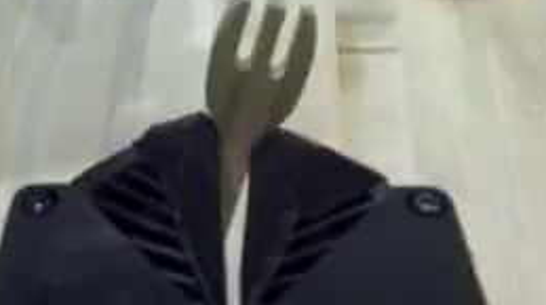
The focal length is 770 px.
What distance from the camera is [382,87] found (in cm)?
53.7

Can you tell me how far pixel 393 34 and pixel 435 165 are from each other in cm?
11.7

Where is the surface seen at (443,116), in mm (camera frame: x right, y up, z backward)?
(114, 25, -525)

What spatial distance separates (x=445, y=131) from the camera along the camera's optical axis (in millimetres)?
517

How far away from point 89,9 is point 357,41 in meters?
0.202

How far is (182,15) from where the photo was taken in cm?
56.9

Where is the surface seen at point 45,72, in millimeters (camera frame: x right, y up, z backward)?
(-160, 56, -531)

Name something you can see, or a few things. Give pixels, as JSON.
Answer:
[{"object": "fork", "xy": [256, 87]}]

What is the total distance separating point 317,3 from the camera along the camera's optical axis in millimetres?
583

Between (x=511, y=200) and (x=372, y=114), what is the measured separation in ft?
0.337

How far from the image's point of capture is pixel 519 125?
523 mm

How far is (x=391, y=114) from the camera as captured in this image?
1.718 ft

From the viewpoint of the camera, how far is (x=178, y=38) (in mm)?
556

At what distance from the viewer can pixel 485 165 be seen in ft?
1.649
